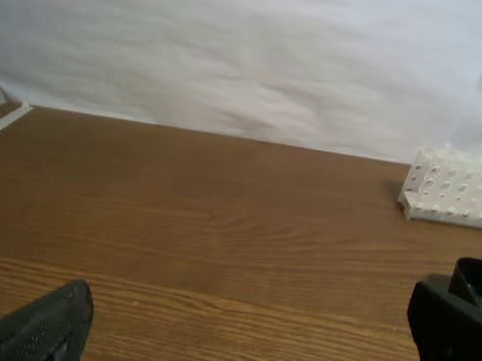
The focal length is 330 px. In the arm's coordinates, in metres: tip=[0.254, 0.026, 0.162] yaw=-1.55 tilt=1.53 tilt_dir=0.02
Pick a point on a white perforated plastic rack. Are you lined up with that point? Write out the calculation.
White perforated plastic rack: at (468, 190)
Going straight down, the gripper lands: below the picture
Gap right in the picture: about 0.287 m
Gap up in the picture: about 0.324 m
Picture right, in the arm's axes = (cos(yaw), sin(yaw)) = (cos(-1.55), sin(-1.55)) = (0.021, -1.000)
Picture up, in the arm's axes = (-sin(yaw), cos(yaw)) = (1.000, 0.021)
Move = gap right * picture right + gap up * picture up = 0.287 * (0.021, -1.000) + 0.324 * (1.000, 0.021) = (0.330, -0.280) m
Goal = tip + move = (0.254, 0.026) + (0.330, -0.280) = (0.584, -0.254) m
Length of the move = sqrt(0.330^2 + (-0.280)^2) = 0.433 m
Lined up (within 0.02 m)? 0.433 >= 0.02, so no
